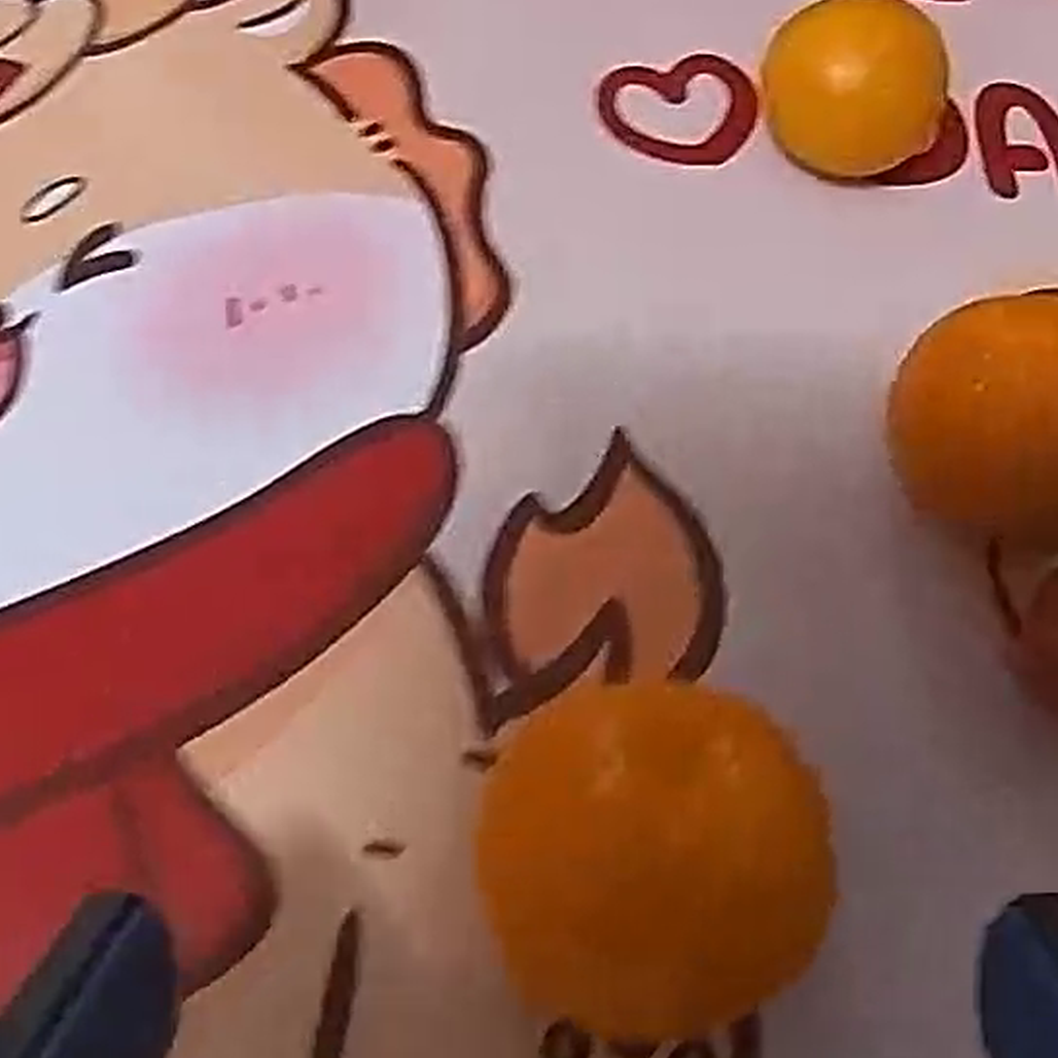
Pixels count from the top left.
> With the gripper opened to 80 mm, will the tangerine at <660, 868> fit between the fingers?
Yes.
